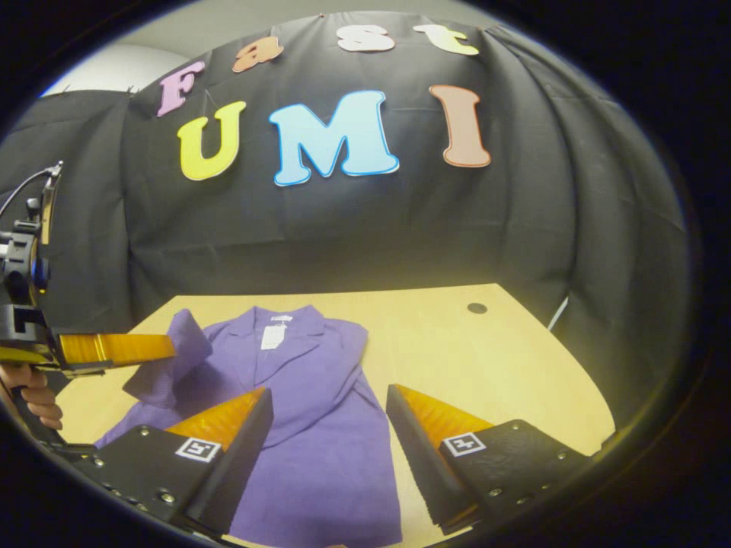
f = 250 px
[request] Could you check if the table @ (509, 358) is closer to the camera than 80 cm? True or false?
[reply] True
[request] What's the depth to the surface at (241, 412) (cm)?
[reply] Roughly 9.7 cm
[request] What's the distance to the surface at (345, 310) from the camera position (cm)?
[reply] Roughly 60.5 cm
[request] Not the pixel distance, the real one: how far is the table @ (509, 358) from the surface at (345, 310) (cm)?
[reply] Roughly 40.6 cm
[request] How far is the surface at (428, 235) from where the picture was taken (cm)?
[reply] Roughly 65.2 cm
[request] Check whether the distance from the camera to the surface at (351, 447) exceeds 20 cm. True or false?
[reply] True
